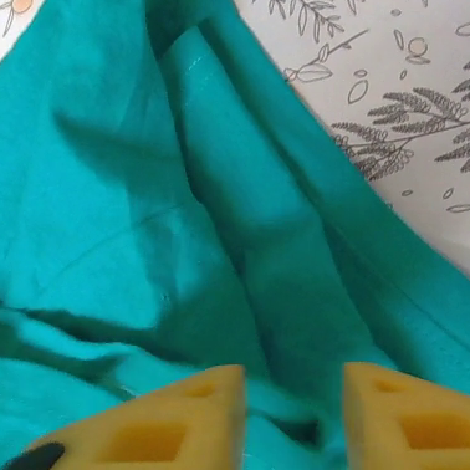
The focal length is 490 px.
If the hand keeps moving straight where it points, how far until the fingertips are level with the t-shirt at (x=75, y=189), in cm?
6.1 cm

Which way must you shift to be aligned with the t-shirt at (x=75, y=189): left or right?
left

